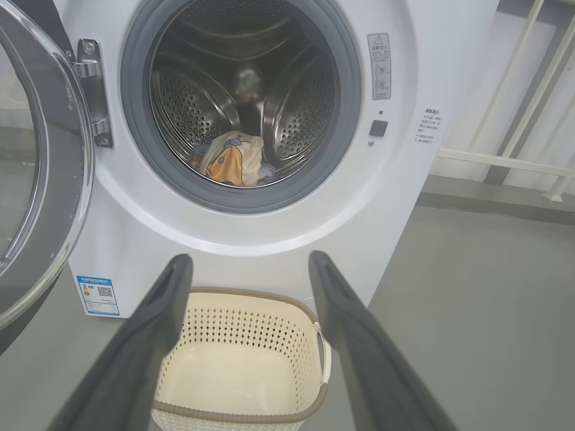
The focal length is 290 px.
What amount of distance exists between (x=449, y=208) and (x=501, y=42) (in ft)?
2.200

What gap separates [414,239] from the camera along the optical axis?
1.058 m

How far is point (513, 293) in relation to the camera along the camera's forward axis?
87.9 cm

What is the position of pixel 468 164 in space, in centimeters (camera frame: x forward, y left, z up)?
(142.1, -84.2, 24.0)

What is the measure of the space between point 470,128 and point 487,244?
20.65 inches

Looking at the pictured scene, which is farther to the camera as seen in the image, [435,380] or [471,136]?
[471,136]

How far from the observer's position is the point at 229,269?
506 mm

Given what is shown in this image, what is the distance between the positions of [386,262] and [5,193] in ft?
1.731

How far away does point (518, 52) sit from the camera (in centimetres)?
112.4

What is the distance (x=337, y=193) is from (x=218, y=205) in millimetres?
188

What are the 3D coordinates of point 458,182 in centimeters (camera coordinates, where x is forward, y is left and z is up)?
(143.7, -80.5, 15.7)

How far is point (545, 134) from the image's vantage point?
129.4 cm

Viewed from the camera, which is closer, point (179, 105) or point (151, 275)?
point (151, 275)

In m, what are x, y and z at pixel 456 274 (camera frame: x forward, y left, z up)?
(0.914, -0.502, -0.177)

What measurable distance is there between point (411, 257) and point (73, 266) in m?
0.901

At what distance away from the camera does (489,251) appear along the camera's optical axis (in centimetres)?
106.1

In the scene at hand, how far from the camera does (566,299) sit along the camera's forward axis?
0.893m

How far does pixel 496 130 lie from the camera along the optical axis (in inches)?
51.64

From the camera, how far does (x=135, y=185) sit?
1.370 ft

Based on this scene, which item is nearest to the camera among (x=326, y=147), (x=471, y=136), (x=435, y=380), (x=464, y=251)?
(x=326, y=147)

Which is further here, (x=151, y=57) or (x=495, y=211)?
(x=495, y=211)

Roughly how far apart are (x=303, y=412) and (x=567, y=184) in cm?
165.1

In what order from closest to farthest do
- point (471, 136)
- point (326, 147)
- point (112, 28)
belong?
point (112, 28), point (326, 147), point (471, 136)
